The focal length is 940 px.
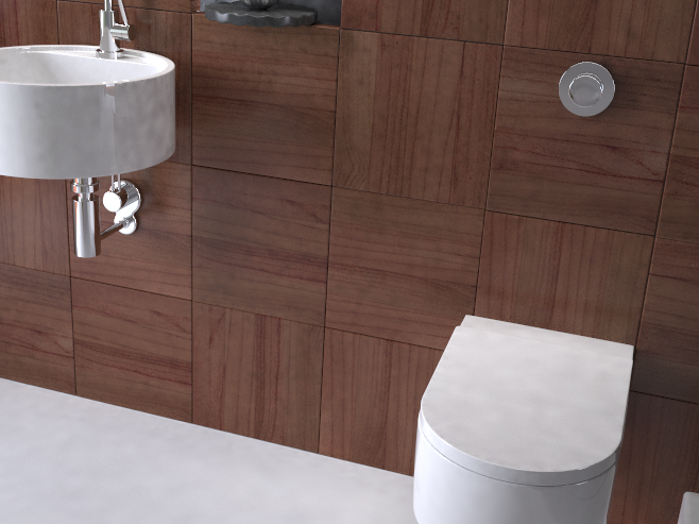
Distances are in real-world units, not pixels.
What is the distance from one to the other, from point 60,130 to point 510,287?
90 centimetres

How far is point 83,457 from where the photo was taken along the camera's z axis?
2086 millimetres

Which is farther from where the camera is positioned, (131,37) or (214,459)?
(214,459)

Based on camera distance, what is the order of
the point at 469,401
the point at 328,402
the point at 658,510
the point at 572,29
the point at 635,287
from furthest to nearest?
the point at 328,402, the point at 658,510, the point at 635,287, the point at 572,29, the point at 469,401

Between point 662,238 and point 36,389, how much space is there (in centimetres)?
152

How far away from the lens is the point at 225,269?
2.06 meters

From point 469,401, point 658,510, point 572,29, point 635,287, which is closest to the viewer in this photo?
point 469,401

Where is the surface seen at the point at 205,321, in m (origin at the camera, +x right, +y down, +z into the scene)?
(-0.32, 0.13, 2.12)

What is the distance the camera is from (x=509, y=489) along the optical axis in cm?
138

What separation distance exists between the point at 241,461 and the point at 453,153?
84 centimetres

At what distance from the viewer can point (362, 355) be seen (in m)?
2.02

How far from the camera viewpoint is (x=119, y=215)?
6.84 ft

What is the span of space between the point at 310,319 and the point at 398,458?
0.36 metres

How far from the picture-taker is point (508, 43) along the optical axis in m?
1.70

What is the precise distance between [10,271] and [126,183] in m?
0.43

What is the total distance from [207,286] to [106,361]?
0.36 meters

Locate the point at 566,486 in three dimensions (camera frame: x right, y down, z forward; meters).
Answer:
(0.31, 0.32, 1.38)

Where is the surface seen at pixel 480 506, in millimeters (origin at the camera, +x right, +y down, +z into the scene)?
(194, 360, 1410)

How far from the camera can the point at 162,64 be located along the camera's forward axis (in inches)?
73.2

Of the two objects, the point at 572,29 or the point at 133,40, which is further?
the point at 133,40

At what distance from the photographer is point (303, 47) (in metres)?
1.83

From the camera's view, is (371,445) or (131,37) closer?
(131,37)

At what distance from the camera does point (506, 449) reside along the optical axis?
1.42m
